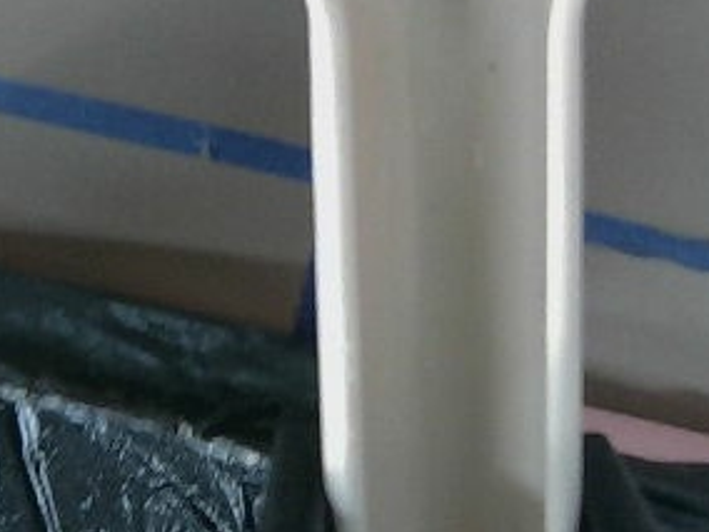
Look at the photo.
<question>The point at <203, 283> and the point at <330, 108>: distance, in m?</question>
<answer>Approx. 0.182 m.</answer>
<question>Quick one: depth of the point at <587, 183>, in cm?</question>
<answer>Approx. 30.9 cm.</answer>
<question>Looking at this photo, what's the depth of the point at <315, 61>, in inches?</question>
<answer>Approx. 5.2 in.</answer>
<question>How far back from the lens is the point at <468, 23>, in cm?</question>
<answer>Approx. 14.8 cm.</answer>
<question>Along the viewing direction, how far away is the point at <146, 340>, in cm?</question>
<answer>Approx. 29.9 cm.</answer>
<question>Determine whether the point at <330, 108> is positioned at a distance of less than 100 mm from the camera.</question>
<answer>No.</answer>
